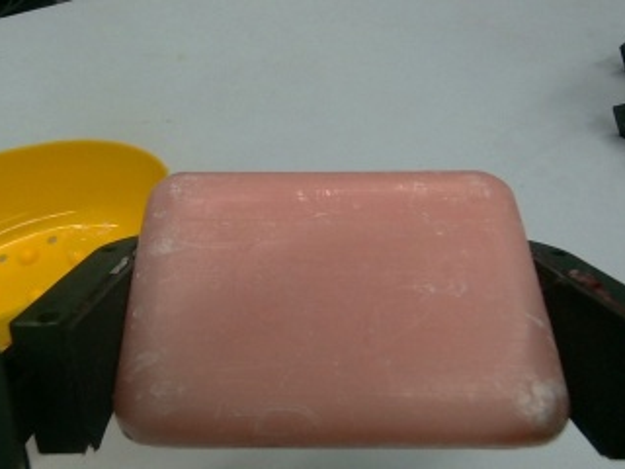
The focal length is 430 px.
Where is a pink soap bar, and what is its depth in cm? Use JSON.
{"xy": [338, 327], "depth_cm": 7.0}
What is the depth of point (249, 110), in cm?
27.3
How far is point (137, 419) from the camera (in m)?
0.066
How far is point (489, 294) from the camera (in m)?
0.073
